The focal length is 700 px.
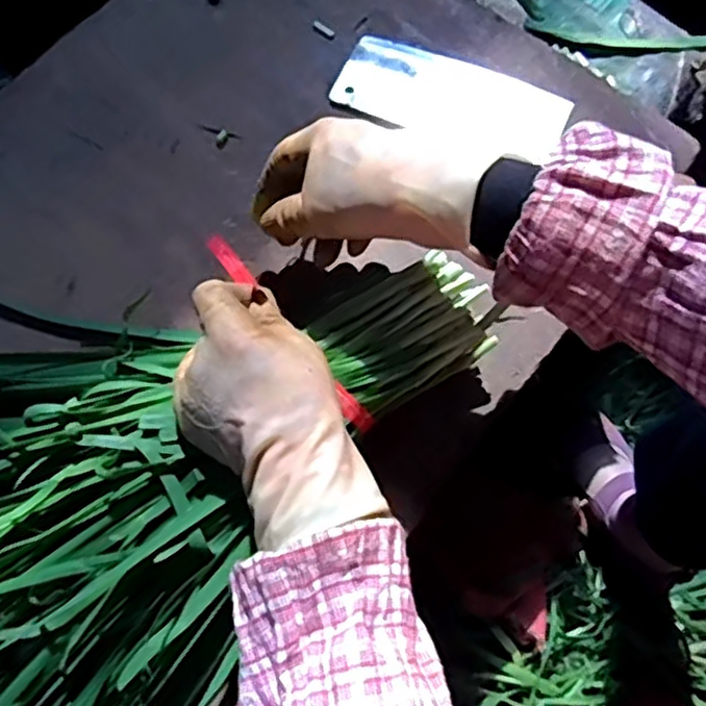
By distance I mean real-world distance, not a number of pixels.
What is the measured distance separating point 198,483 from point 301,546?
123 mm

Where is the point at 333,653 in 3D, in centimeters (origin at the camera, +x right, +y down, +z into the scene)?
(-0.8, 13.1, 30.8)

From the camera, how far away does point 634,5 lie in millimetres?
557

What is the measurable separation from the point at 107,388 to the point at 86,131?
0.213 meters

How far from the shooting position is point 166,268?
506 mm

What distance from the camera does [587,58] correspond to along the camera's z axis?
1.798 feet

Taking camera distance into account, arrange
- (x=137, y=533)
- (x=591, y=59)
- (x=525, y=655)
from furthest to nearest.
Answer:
(x=525, y=655)
(x=591, y=59)
(x=137, y=533)

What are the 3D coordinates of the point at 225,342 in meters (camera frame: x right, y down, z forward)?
(-0.068, -0.006, 0.377)

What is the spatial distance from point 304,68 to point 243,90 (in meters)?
0.051

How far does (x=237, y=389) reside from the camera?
14.67 inches

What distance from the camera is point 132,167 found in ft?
1.734

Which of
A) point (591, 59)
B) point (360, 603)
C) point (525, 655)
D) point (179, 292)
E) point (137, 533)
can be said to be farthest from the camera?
point (525, 655)

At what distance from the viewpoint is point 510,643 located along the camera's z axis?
67.8 cm

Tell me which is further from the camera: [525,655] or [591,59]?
[525,655]

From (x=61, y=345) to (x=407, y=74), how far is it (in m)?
0.321

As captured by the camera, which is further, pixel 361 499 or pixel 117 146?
pixel 117 146

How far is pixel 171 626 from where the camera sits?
0.404 meters

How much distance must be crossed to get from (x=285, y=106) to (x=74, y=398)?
0.266 m

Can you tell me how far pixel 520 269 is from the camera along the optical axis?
0.331m

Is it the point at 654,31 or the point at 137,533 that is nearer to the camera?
the point at 137,533

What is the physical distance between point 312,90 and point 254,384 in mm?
278

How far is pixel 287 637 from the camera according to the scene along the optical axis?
313 millimetres

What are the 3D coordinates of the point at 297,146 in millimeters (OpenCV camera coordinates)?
(-32, -118, 403)
